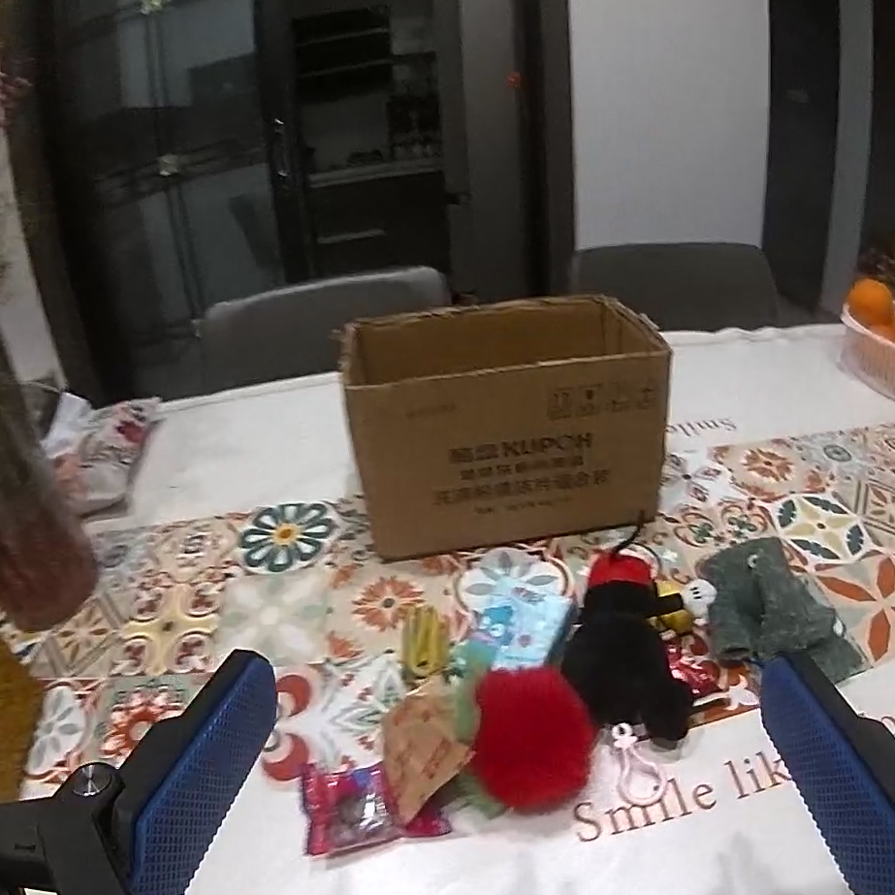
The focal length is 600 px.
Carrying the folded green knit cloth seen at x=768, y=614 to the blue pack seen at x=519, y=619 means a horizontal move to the left in the frame.
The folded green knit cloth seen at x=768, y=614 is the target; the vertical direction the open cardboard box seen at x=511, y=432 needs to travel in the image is down.
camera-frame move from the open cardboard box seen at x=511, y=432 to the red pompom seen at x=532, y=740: 1.2 cm right, 16.3 cm down and 13.6 cm back
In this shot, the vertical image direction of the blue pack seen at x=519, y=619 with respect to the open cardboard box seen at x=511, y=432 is down.
